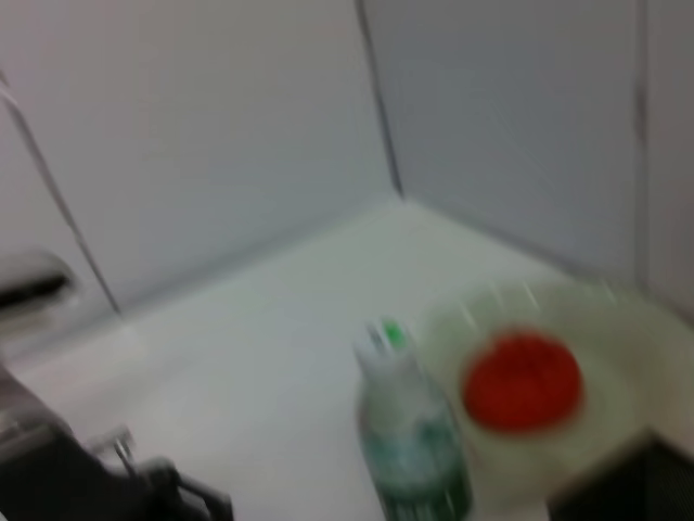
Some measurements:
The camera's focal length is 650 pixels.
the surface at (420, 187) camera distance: 87.1 cm
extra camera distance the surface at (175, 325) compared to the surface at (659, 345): 31.2 cm
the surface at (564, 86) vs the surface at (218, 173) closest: the surface at (564, 86)
